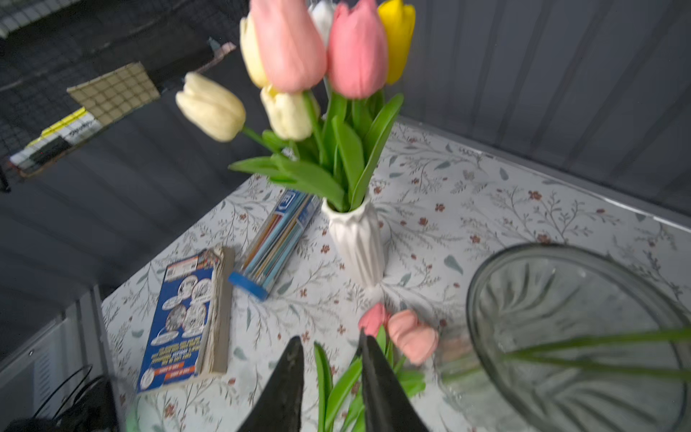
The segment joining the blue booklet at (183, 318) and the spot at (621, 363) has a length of 47.9 cm.
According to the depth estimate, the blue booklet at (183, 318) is 38.7 cm from the camera.
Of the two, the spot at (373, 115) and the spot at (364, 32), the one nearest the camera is the spot at (364, 32).
